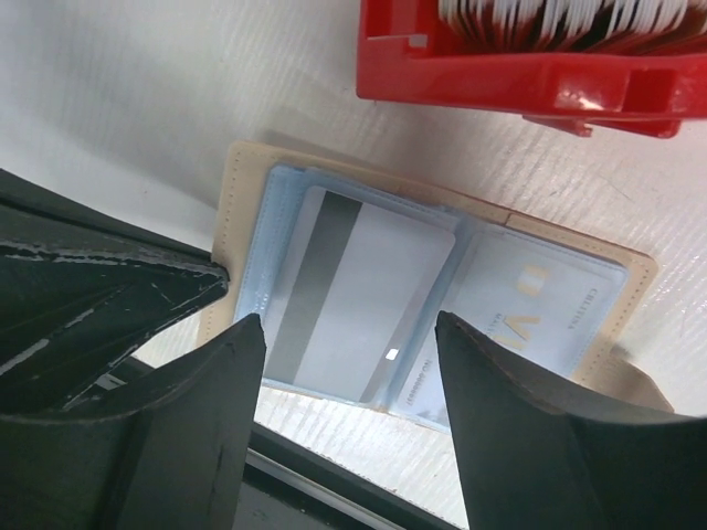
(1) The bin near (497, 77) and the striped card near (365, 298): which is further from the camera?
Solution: striped card
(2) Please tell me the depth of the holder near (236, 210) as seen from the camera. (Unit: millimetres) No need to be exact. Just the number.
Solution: 145
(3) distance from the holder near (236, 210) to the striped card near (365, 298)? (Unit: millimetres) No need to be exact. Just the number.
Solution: 57
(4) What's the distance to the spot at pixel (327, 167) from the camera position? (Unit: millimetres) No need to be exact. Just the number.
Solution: 146
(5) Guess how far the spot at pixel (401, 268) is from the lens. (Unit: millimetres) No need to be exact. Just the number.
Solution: 160
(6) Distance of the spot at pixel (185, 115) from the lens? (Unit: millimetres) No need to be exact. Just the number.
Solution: 163
